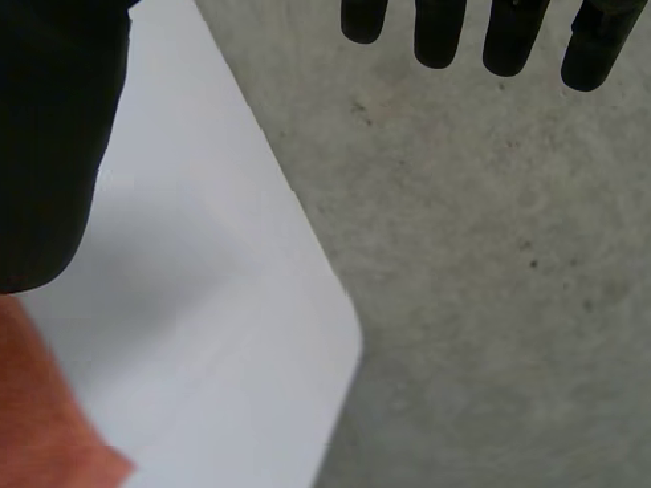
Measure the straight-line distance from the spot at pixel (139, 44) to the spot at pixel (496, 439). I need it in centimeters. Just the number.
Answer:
57.6
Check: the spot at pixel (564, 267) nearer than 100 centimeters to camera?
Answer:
Yes.
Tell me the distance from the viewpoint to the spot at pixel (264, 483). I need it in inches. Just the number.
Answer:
13.3
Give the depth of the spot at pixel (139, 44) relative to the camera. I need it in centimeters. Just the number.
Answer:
41.8
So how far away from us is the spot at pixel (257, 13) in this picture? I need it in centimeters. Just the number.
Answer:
55.1
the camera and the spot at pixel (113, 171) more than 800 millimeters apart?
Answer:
No.
